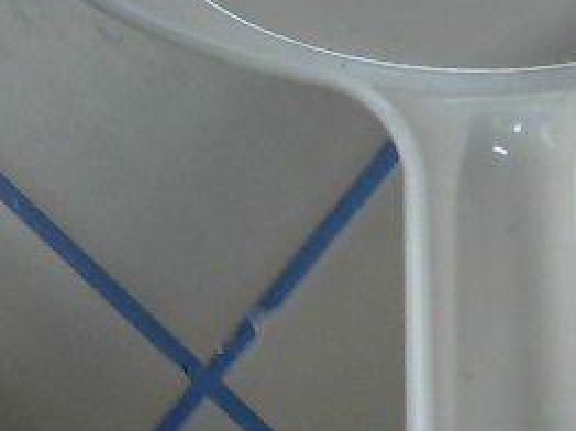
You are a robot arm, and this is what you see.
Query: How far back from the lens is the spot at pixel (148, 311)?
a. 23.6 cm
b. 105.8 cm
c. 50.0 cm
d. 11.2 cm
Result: c
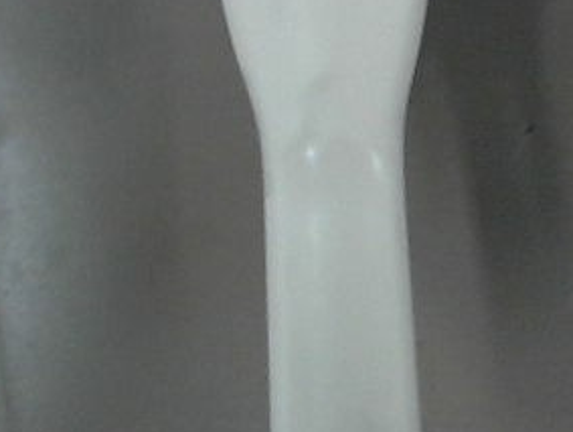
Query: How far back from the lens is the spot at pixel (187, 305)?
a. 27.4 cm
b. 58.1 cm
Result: a
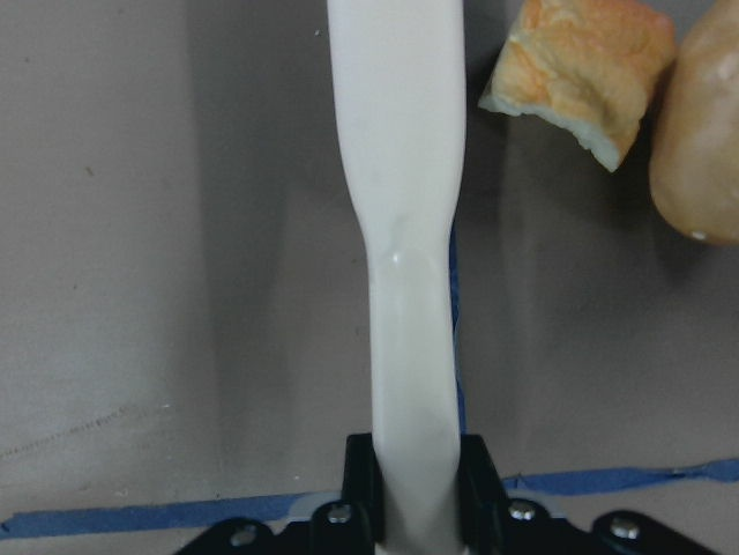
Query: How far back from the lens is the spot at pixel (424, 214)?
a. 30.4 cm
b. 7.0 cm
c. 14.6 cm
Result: c
